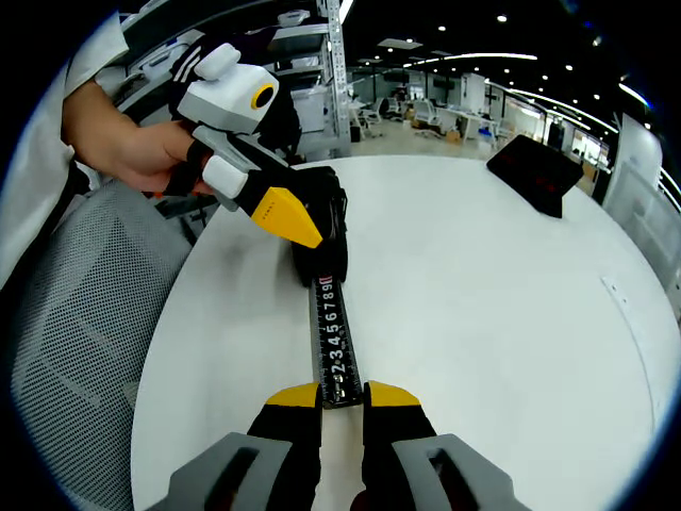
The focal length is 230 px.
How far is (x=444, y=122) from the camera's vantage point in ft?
10.969

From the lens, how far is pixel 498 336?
14.6 centimetres

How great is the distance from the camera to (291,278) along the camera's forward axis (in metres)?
0.214

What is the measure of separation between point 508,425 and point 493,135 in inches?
191.85

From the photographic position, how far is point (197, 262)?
24.6 centimetres

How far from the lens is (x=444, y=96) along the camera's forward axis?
12.741 ft

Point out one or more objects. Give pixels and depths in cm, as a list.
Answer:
- black tape measure case (322, 217): 18.0 cm

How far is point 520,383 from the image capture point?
113 millimetres

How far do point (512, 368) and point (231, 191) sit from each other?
242 mm

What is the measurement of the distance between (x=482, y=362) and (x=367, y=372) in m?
0.087

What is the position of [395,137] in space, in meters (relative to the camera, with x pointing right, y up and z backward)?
(0.893, 2.278, -3.335)

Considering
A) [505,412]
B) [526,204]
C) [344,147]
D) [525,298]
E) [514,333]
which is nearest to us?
[505,412]

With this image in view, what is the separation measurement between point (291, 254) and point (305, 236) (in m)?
0.085

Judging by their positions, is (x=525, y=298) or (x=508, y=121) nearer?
(x=525, y=298)

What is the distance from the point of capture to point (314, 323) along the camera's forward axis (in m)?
0.165

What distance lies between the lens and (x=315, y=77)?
1469 millimetres

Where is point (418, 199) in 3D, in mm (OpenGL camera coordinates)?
(111, 104, -309)

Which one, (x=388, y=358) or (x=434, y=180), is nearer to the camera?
(x=388, y=358)
